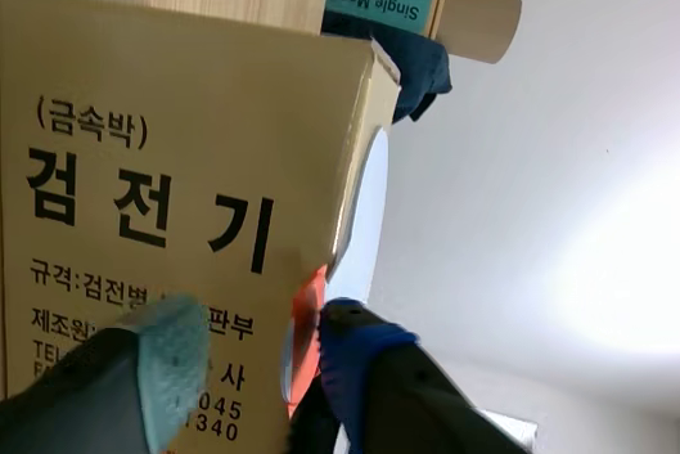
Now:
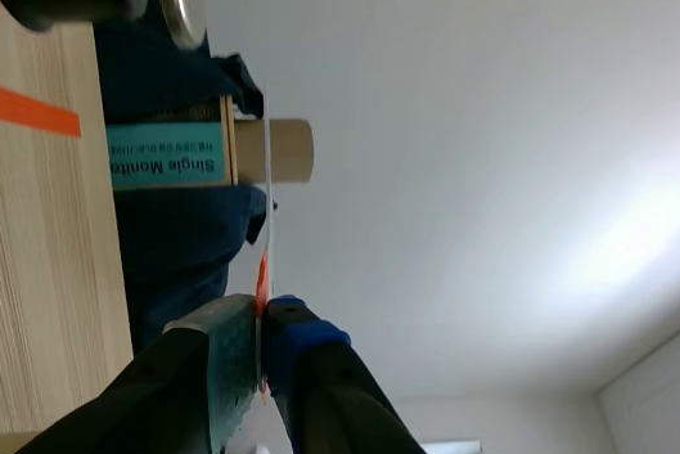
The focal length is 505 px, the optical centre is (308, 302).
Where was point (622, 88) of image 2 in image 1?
out of view
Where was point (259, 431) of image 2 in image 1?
hidden
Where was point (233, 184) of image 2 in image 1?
[430, 39]
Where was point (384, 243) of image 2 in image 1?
[519, 188]
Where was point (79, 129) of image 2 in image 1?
out of view
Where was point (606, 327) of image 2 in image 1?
out of view
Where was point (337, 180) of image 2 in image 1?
[496, 105]
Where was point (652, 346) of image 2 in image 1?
out of view
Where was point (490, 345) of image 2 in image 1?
[585, 332]
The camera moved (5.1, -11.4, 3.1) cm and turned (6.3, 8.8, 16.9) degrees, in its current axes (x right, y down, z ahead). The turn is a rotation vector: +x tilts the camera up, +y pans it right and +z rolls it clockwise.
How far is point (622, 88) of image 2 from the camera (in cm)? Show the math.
Match in image 1: out of view, so can't triangulate
Depth: about 102.6 cm
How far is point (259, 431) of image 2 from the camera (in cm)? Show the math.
Match in image 1: hidden, so can't triangulate
Depth: about 261.3 cm
